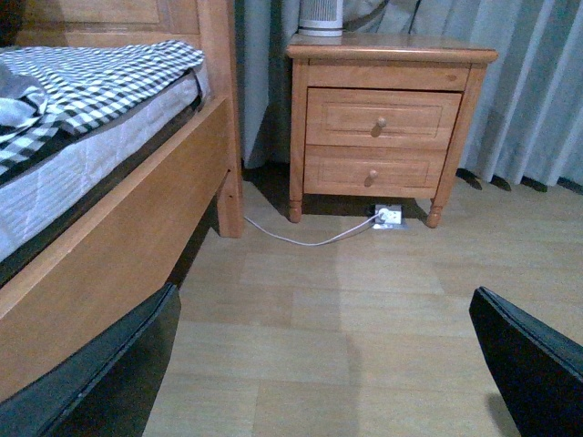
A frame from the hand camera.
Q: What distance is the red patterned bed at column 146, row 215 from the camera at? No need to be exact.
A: No red patterned bed in view, so I can't say.
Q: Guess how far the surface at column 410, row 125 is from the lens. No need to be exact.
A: about 90 centimeters
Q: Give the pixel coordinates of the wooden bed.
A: column 109, row 237
